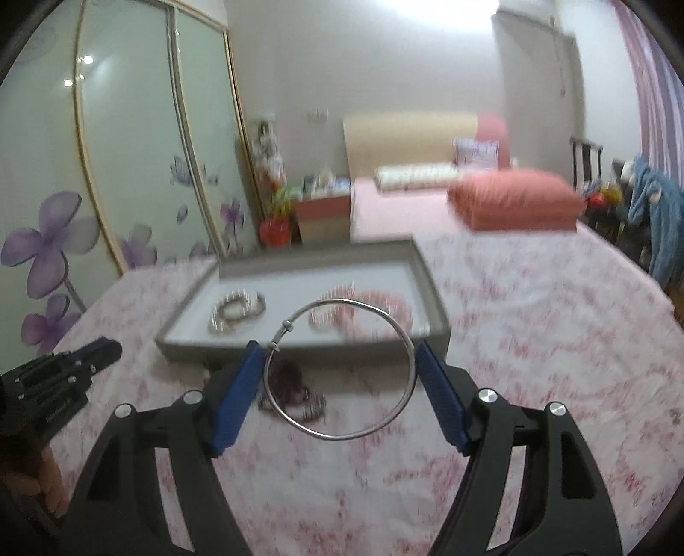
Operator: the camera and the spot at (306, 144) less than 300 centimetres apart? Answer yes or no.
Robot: Yes.
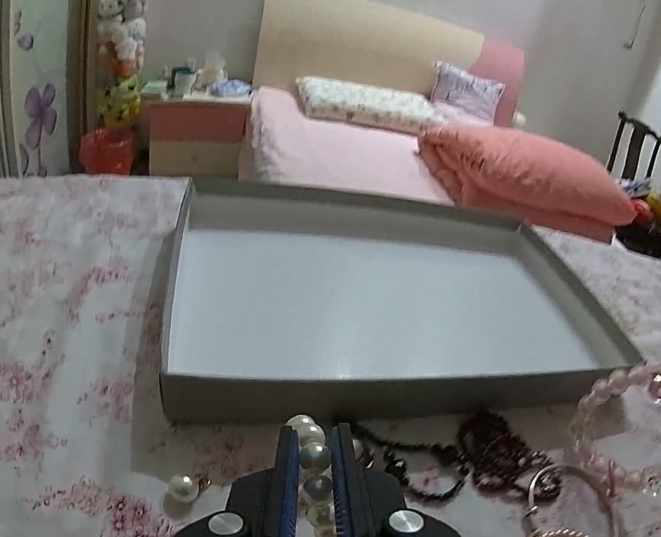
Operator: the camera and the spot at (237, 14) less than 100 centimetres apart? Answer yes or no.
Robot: No.
